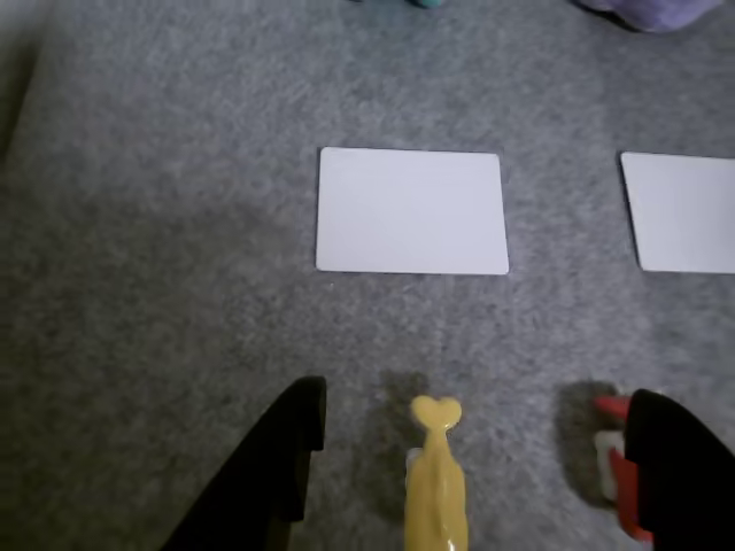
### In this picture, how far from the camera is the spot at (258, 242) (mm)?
Approx. 198mm.

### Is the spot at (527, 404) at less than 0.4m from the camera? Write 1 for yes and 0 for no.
1

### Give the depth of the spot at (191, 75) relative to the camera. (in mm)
Approx. 219mm.

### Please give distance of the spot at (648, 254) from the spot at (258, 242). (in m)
Approx. 0.28m.

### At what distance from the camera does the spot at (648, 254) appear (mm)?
Approx. 199mm.

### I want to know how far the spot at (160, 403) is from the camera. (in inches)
Approx. 7in.

